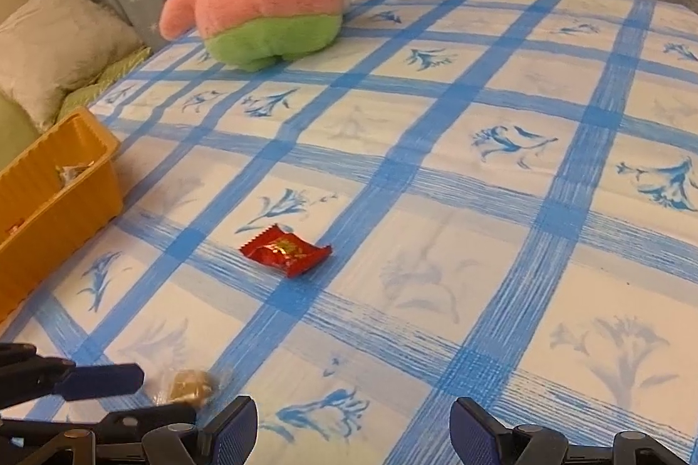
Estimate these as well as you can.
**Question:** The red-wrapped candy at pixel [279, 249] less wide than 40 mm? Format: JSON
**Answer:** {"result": true}

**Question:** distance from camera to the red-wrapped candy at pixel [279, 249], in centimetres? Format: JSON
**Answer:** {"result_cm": 27.5}

